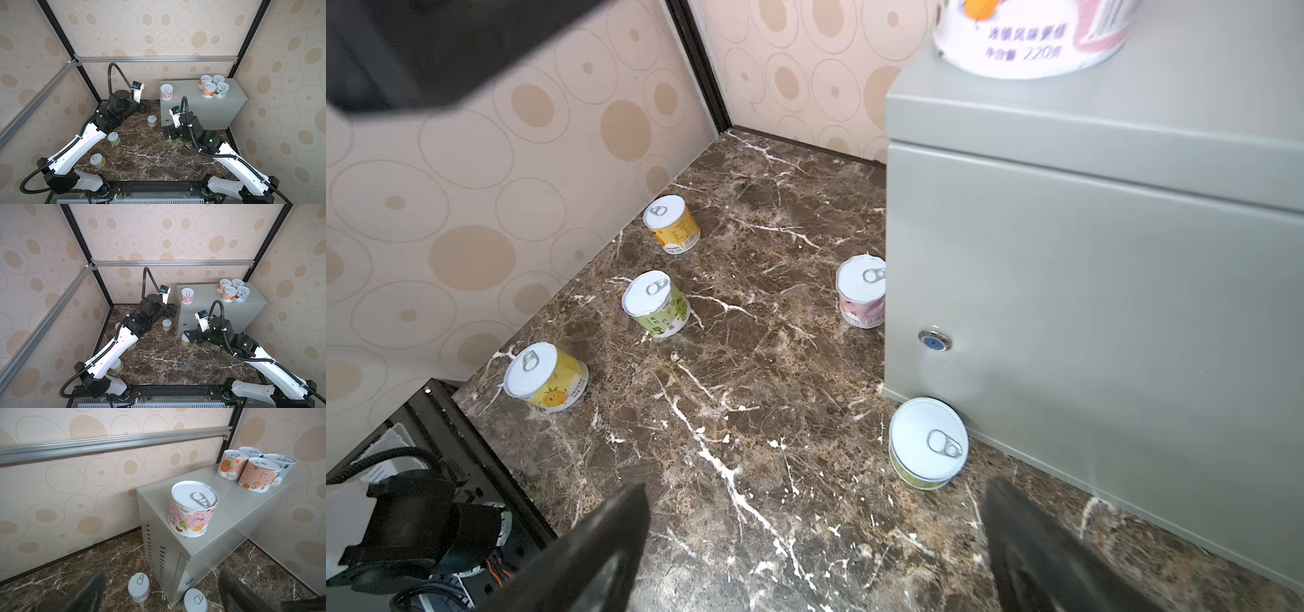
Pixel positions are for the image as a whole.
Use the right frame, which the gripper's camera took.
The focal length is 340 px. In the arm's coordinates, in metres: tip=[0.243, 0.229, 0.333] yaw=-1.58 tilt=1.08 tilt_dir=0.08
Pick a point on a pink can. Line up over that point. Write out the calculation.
Pink can: at (862, 292)
Going straight down, the gripper lands at: (865, 541)
Offset right in the image ≈ 0.022 m
Offset up in the image ≈ 0.250 m
Image right, in the arm's axes = (cos(yaw), sin(yaw)) = (cos(-1.58), sin(-1.58)) = (-0.009, -1.000)
Image up, in the arm's axes = (-sin(yaw), cos(yaw)) = (1.000, -0.009)
Move = offset right * image right + offset up * image up = 0.022 * (-0.009, -1.000) + 0.250 * (1.000, -0.009) = (0.250, -0.024) m
New position = tip + move = (0.243, 0.229) + (0.250, -0.024) = (0.493, 0.205) m
Length of the move = sqrt(0.250^2 + (-0.024)^2) = 0.251 m
Lined up already (within 0.02 m)? 0.251 >= 0.02, so no
